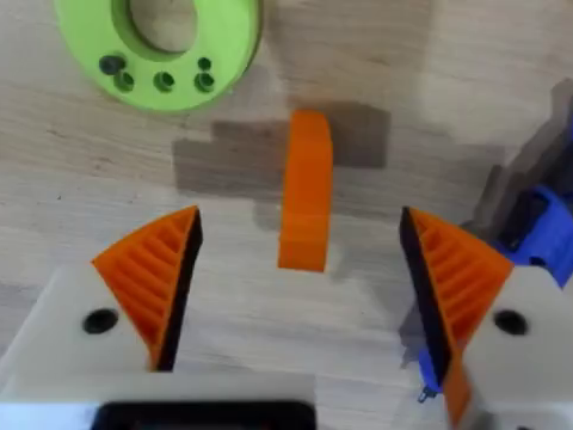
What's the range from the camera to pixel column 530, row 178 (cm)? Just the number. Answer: 24.9
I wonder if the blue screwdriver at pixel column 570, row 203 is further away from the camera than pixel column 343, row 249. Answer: No
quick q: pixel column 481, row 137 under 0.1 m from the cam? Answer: No
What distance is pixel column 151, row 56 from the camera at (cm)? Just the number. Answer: 20.5
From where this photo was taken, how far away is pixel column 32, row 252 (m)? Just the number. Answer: 0.283
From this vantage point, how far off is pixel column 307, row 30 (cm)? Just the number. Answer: 21.2
